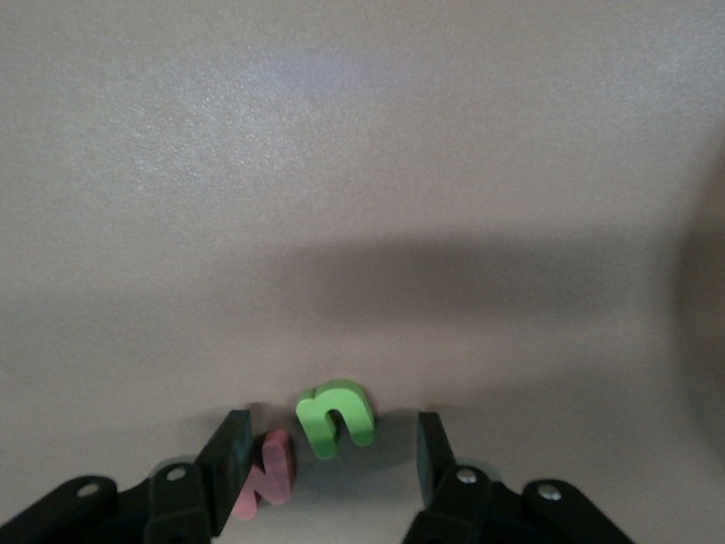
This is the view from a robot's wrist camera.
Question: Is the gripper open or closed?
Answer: The gripper is open, with a wide gap between its two fingers.

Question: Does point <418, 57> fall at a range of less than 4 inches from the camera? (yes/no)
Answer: No

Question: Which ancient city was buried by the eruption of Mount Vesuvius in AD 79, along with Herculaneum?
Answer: Pompeii

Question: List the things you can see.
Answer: Green letter, pink letter, black gripper fingers, pale surface

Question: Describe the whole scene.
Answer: Two black gripper fingers reach in from the bottom of the view over a plain, pale surface. A green letter shaped like an n sits between them, and a pink letter lies next to the left finger. Soft shadows fall across the surface, and there is a darker patch at the right edge.

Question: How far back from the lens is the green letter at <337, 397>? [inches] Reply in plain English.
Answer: Estimated at 6.0 inches.

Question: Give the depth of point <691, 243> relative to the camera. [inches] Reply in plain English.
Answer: 5.9 inches, roughly.

